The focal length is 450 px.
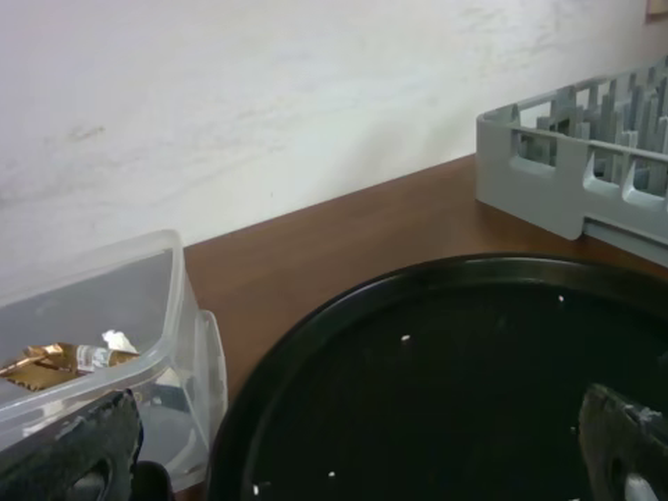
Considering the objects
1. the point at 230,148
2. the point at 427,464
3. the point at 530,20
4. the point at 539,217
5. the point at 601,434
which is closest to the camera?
the point at 601,434

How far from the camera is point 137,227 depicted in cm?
58.6

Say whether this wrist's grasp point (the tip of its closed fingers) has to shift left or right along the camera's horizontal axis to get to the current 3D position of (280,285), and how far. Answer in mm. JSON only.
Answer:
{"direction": "left", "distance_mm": 61}

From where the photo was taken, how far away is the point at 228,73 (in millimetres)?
553

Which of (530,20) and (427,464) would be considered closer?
(427,464)

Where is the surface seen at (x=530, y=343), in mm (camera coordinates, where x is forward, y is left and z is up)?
(334, -150, -70)

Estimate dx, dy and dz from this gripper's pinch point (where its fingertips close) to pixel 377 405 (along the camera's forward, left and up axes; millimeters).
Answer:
(220, -26, -75)

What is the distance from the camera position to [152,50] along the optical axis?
1.701 feet

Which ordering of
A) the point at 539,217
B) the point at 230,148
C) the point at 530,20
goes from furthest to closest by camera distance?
the point at 530,20
the point at 230,148
the point at 539,217

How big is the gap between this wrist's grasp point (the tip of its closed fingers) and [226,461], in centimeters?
22.9

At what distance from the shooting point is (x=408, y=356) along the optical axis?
34.9cm

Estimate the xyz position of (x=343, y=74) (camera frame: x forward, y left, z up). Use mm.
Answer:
(598, -13, 233)

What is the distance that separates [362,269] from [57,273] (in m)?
0.28

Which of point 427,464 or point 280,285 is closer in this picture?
point 427,464

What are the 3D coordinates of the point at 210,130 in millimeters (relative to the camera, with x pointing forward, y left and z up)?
(571, 152, 149)

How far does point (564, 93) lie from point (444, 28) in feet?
0.61

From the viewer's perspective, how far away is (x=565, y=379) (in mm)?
298

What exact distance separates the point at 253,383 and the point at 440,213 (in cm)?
32.4

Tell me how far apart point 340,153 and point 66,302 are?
0.38 metres

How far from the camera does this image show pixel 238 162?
59.7 centimetres

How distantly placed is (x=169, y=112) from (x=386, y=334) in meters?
0.38

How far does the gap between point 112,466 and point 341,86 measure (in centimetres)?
58.0

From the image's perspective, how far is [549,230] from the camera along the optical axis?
0.47 m

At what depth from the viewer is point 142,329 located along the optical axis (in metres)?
0.42

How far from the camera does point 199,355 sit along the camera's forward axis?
0.34 m

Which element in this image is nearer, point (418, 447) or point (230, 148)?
point (418, 447)

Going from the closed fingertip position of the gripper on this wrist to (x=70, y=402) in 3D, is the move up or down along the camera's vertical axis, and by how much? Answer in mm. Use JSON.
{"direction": "down", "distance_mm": 41}
